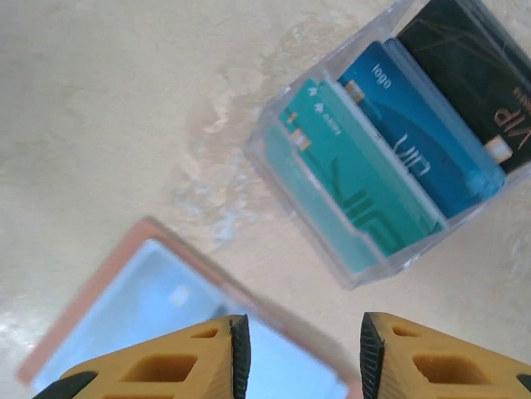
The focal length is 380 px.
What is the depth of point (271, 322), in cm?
21.3
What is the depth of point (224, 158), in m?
0.224
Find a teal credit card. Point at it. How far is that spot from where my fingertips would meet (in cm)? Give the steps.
Where the fingertips would meet: at (306, 330), depth ≈ 9.4 cm
Teal credit card: at (326, 140), depth ≈ 18.5 cm
Ahead = object depth - fingertip depth = 18.5 - 9.4 = 9.1 cm
Right of the fingertips ≈ 1.0 cm
Down from the fingertips ≈ -6.1 cm
Straight-line distance = √(ahead² + right² + down²) = √(9.1² + 1.0² + (-6.1)²) = 11.0 cm
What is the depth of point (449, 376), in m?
0.072
